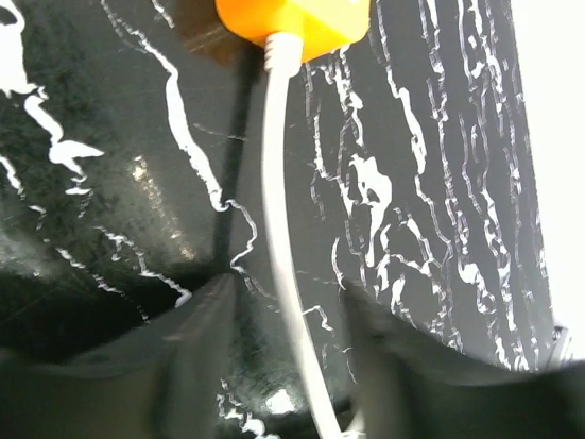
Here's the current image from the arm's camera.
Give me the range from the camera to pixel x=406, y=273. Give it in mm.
246 mm

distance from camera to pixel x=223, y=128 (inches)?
6.0 in

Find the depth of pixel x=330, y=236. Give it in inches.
7.7 in

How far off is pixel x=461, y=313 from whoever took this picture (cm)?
30.4 cm

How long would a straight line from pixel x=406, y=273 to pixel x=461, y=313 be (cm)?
8.9 cm

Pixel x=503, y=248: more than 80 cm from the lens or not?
no

